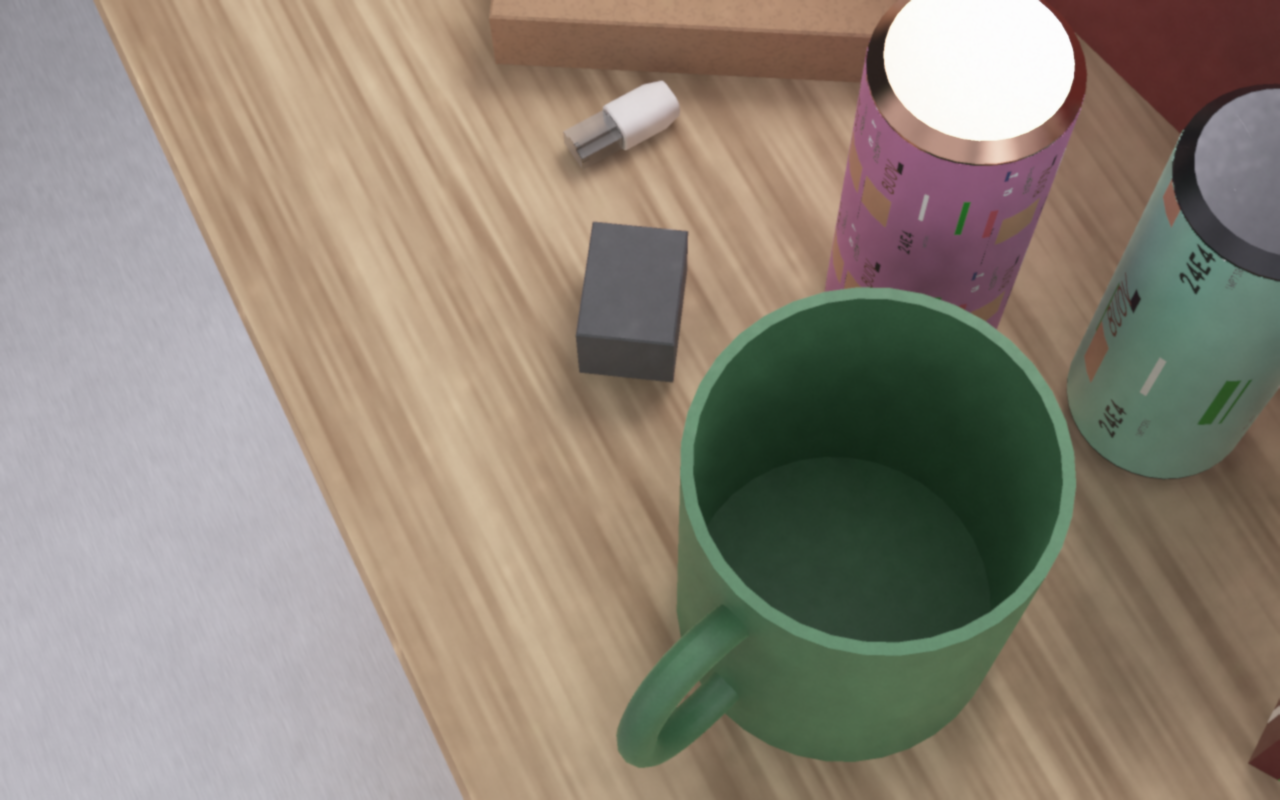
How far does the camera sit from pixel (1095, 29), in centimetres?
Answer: Somewhere near 60.0 cm.
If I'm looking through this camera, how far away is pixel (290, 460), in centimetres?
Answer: The depth is 156.4 cm.
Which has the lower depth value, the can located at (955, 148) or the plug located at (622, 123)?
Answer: The can sits closer.
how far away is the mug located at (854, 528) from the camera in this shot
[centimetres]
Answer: Roughly 54.0 cm.
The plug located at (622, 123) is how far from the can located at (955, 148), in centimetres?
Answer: ~16.5 cm
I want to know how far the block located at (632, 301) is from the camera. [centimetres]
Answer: Somewhere near 54.3 cm.
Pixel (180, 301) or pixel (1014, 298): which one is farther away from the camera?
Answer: Pixel (180, 301) lies farther out.
